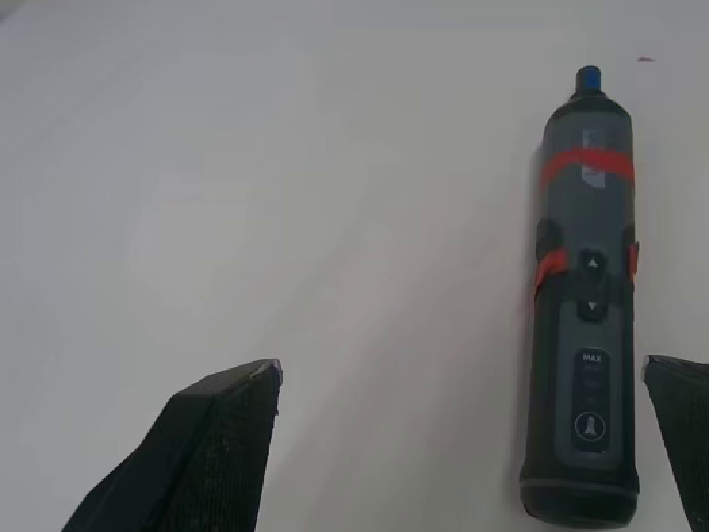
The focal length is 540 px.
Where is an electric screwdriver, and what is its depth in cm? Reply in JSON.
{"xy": [578, 474], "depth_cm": 13.6}
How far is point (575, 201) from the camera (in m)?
0.17
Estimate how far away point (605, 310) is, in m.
0.15
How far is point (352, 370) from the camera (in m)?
0.19
